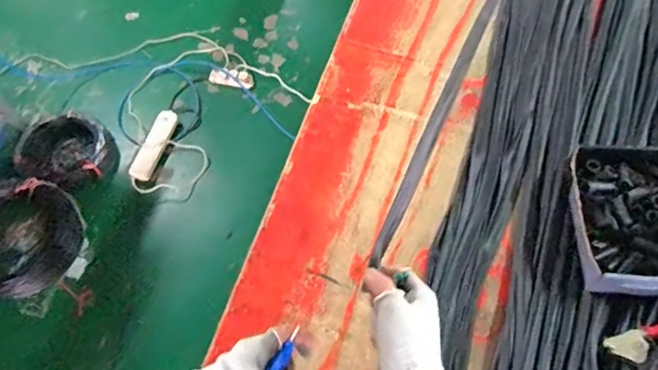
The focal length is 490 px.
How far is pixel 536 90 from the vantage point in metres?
1.05

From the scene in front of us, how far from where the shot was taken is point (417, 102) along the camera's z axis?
1.05 meters

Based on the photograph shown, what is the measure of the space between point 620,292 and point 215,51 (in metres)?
1.73

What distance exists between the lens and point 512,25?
1.13 meters

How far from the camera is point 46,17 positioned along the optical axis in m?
2.12

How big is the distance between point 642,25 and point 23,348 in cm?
191.0

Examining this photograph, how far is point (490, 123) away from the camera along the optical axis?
1023mm

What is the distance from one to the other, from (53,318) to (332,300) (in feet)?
3.80

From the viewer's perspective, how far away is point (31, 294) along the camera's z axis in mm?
1589

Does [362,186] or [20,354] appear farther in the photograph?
[20,354]

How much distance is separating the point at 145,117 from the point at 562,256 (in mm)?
1576

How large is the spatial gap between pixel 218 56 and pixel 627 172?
5.288ft

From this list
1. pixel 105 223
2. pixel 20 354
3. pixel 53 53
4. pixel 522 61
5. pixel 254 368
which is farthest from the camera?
pixel 53 53

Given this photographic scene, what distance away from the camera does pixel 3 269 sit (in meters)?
1.61

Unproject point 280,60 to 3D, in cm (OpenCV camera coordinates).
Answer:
(-20.1, -51.5, 204.9)

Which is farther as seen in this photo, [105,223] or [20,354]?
[105,223]

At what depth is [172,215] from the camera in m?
1.73

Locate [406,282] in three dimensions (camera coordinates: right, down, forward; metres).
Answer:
(0.085, 0.106, 0.538)

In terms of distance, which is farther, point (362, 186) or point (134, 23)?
point (134, 23)

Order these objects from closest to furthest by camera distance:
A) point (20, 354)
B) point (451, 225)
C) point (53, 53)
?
1. point (451, 225)
2. point (20, 354)
3. point (53, 53)

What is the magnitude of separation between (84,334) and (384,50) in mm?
1254

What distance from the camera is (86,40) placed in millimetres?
2140

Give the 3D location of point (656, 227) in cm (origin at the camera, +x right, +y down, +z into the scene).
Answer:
(53.9, 7.1, 81.2)
